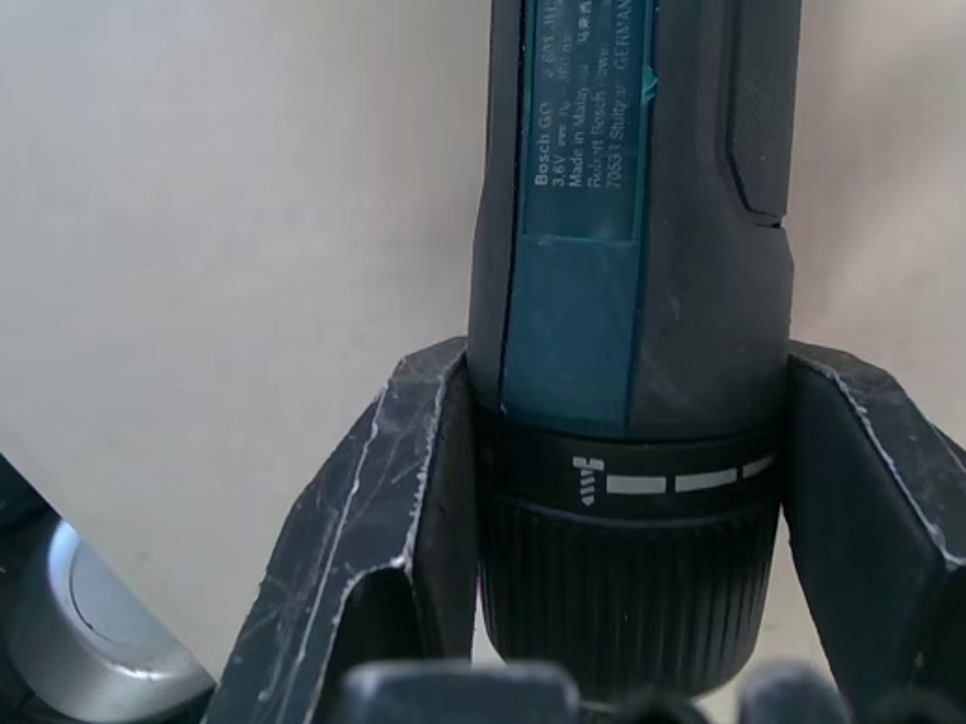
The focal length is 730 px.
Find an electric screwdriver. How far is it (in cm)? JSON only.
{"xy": [631, 317], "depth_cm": 7.3}
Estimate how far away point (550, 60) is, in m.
0.073
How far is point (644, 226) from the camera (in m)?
0.072
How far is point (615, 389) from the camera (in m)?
0.074
